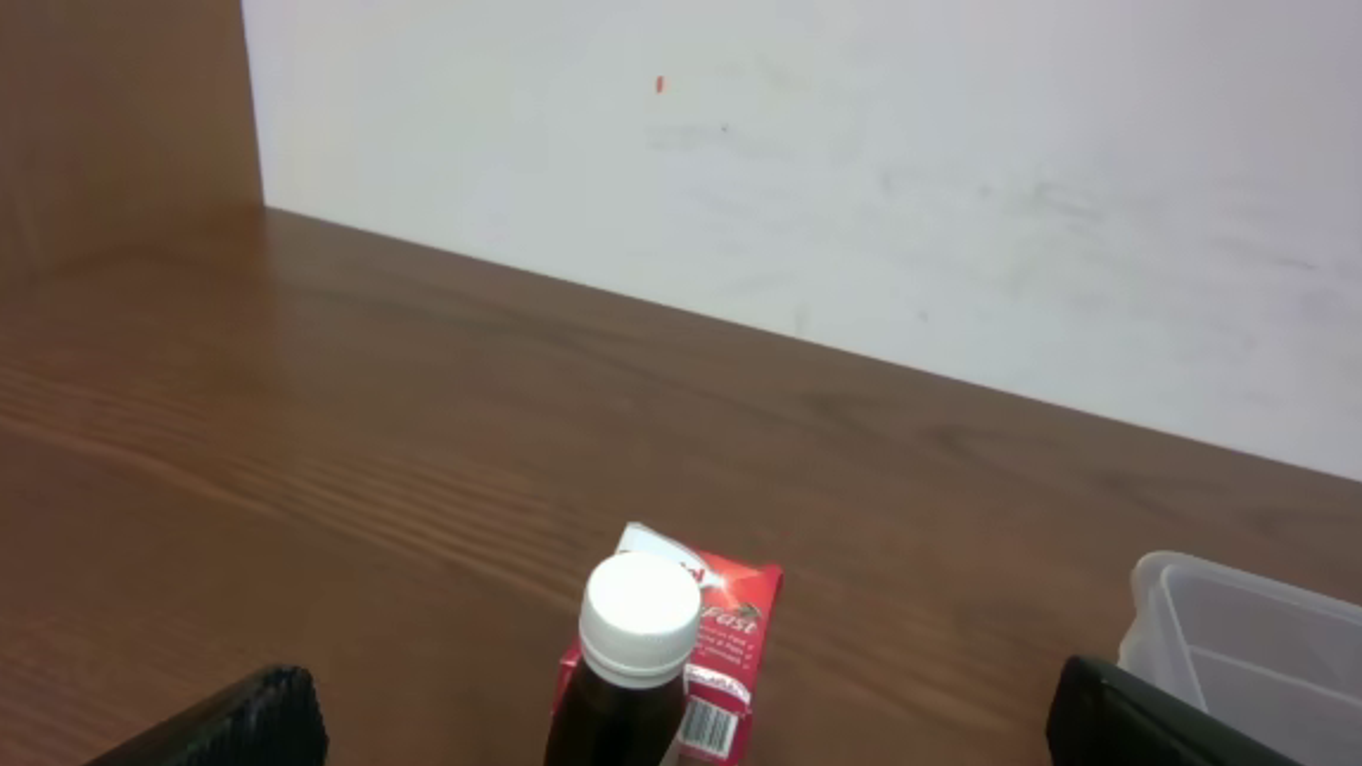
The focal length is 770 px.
Query: Judging by the image, how wide do you think the white cap is in centimeters?
Result: Roughly 2.8 cm.
Query: How far into the scene is the white cap, counting from the camera in centimeters?
Result: Roughly 18.8 cm.
